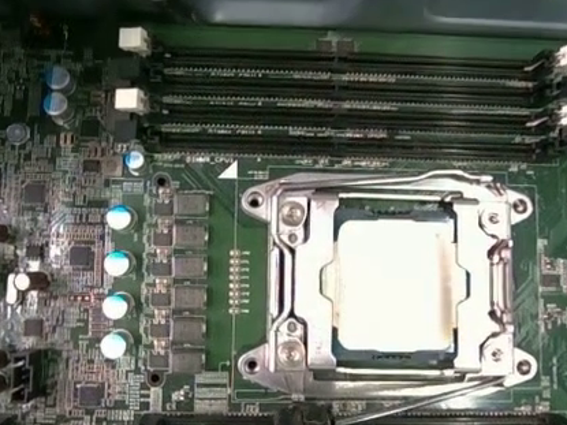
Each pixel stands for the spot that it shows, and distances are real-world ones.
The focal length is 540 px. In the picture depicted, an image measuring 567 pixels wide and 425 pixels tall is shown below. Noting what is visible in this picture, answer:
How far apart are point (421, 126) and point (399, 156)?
1.3 cm

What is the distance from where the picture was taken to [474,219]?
0.616 ft

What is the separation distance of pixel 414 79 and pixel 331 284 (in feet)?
0.26

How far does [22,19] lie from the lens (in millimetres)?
181

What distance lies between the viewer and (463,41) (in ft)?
0.66

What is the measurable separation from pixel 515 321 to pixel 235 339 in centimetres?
9.9

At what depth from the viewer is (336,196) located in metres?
0.18

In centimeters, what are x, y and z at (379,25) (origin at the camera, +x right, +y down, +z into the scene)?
(3.5, -6.8, 19.7)

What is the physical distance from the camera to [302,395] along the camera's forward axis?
181mm

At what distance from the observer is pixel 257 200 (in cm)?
19.0

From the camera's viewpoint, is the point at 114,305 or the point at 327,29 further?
the point at 327,29

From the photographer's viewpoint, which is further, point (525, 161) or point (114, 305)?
point (525, 161)

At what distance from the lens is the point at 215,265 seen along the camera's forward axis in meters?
0.19

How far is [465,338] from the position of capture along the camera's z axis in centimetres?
18.2

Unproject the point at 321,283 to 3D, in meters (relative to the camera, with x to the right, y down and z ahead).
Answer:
(0.013, 0.024, 0.182)

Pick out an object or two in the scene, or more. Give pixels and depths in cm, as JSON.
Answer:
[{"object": "cpu", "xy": [400, 286], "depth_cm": 18.2}, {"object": "motherboard", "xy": [64, 145], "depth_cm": 18.6}]

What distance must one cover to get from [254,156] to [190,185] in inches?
0.96

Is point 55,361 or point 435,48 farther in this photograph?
point 435,48
